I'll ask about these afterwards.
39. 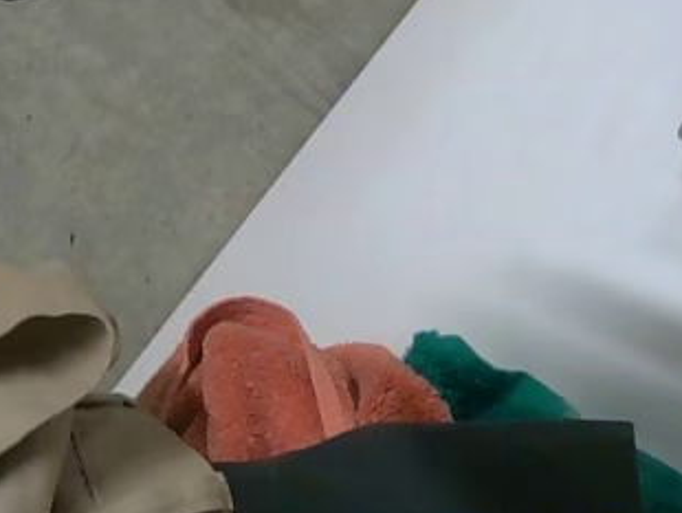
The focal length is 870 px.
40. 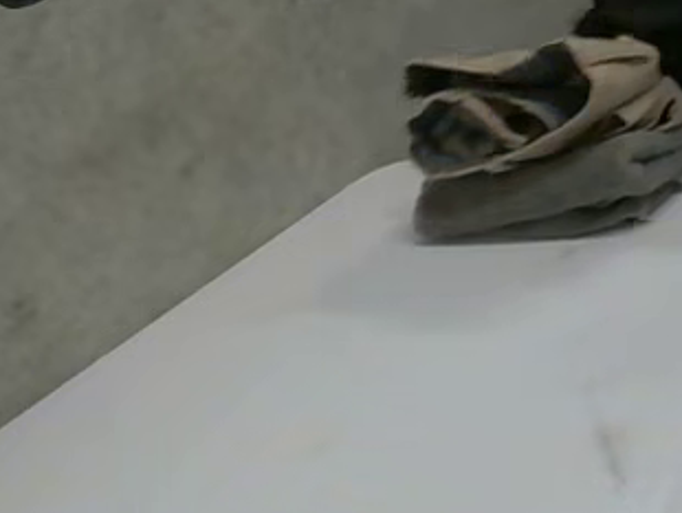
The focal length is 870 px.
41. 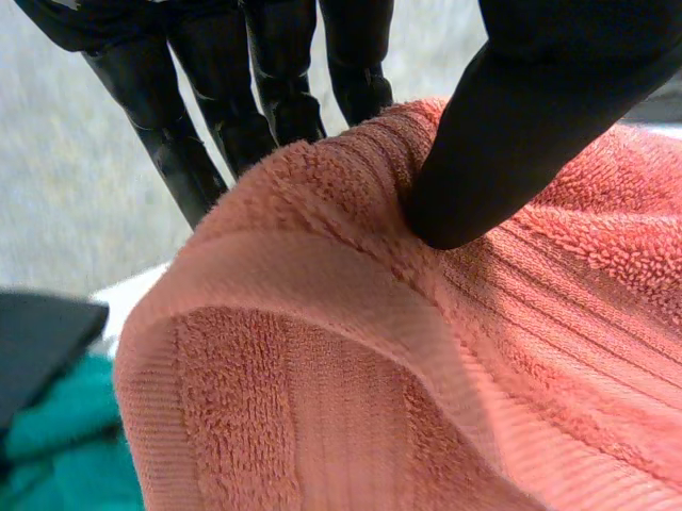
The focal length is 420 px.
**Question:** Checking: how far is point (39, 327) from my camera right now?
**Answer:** 34.2 cm

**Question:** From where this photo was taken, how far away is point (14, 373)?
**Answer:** 29.9 cm

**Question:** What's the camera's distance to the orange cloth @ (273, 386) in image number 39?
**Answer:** 32.3 cm

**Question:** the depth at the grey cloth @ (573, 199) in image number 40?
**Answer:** 55.9 cm

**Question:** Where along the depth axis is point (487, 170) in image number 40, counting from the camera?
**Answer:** 60.9 cm

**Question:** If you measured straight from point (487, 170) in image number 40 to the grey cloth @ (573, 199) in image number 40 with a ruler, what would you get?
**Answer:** 7.3 cm

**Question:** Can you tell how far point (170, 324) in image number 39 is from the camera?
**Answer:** 69.3 cm

